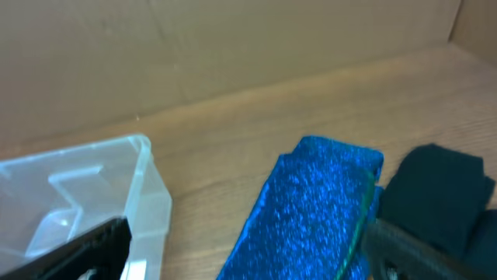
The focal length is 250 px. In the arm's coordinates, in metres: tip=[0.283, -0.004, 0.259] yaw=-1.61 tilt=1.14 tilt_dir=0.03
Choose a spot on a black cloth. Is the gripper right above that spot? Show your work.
Black cloth: pixel (437, 194)
Going straight down, the gripper lands: below the image
Error right in the image ≈ 0.216 m
Error up in the image ≈ 0.126 m
Image right, in the arm's axes = (cos(yaw), sin(yaw)) = (cos(-1.61), sin(-1.61)) = (-0.039, -0.999)
Image up, in the arm's axes = (-sin(yaw), cos(yaw)) = (0.999, -0.039)
Move = error right × image right + error up × image up = 0.216 × (-0.039, -0.999) + 0.126 × (0.999, -0.039) = (0.117, -0.221) m
New position = tip + move = (0.283, -0.004) + (0.117, -0.221) = (0.400, -0.225) m
Length of the move = √(0.117² + (-0.221)²) = 0.250 m
Lined up (within 0.02 m)? 0.250 ≥ 0.02, so no
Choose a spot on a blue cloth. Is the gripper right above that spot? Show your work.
Blue cloth: pixel (296, 244)
Going straight down, the gripper lands: below the image
Error right in the image ≈ 0.022 m
Error up in the image ≈ 0.065 m
Image right, in the arm's axes = (cos(yaw), sin(yaw)) = (cos(-1.61), sin(-1.61)) = (-0.039, -0.999)
Image up, in the arm's axes = (-sin(yaw), cos(yaw)) = (0.999, -0.039)
Move = error right × image right + error up × image up = 0.022 × (-0.039, -0.999) + 0.065 × (0.999, -0.039) = (0.064, -0.025) m
New position = tip + move = (0.283, -0.004) + (0.064, -0.025) = (0.347, -0.029) m
Length of the move = √(0.064² + (-0.025)²) = 0.069 m
Lined up (within 0.02 m)? 0.069 ≥ 0.02, so no
